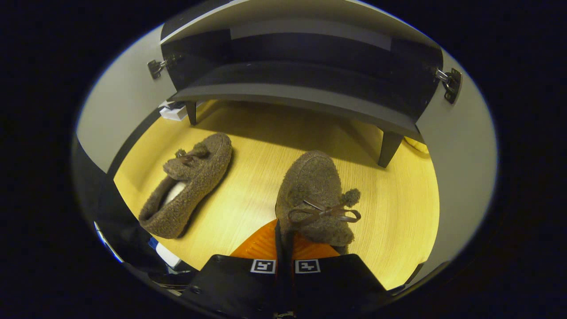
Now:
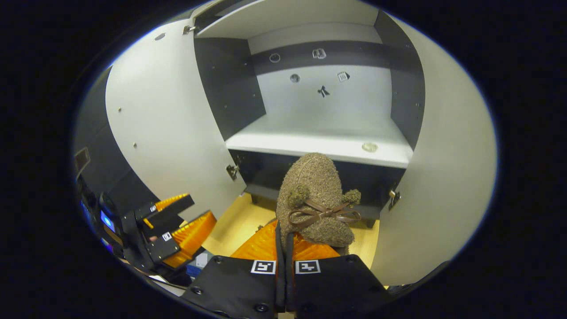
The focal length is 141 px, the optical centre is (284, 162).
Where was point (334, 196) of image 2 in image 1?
moved
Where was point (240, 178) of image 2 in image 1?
[165, 77]
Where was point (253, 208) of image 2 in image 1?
[189, 132]
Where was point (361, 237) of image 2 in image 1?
[373, 183]
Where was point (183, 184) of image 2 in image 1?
out of view
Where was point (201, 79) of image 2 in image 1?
out of view
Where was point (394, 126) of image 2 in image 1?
out of view
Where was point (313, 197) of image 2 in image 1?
moved
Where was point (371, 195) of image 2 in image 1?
[389, 100]
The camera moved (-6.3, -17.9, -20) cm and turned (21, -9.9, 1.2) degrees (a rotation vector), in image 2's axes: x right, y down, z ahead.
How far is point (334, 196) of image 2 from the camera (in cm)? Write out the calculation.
Same point in image 1: it moved, so can't triangulate
Depth by eye ≈ 12.2 cm
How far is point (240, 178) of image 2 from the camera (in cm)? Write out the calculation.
Same point in image 1: (165, 77)
Lens distortion: too large to triangulate
Depth by eye ≈ 46.3 cm
